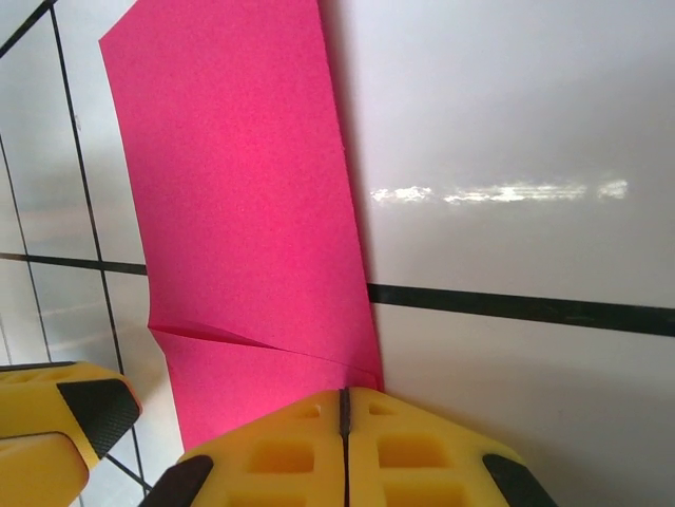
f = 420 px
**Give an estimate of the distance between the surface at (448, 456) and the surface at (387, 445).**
Somewhere around 1.1 centimetres.

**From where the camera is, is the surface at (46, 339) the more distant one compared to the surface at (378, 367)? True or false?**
true

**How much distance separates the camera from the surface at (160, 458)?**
I'd estimate 17.0 centimetres.

